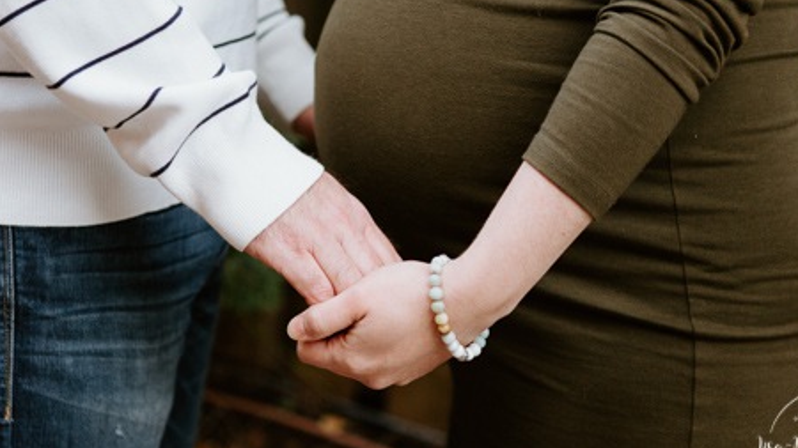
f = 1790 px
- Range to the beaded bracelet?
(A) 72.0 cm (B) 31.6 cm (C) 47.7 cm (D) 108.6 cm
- (D) 108.6 cm
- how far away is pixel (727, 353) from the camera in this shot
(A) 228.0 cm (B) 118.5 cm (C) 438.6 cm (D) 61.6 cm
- (B) 118.5 cm
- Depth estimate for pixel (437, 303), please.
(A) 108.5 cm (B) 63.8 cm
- (A) 108.5 cm
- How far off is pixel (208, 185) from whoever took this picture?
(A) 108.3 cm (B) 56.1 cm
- (A) 108.3 cm
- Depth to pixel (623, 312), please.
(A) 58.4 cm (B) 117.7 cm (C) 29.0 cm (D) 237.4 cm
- (B) 117.7 cm
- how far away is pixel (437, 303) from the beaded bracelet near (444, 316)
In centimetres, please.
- 0.9 cm.
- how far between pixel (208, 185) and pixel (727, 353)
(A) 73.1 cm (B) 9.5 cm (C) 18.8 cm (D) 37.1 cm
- (D) 37.1 cm
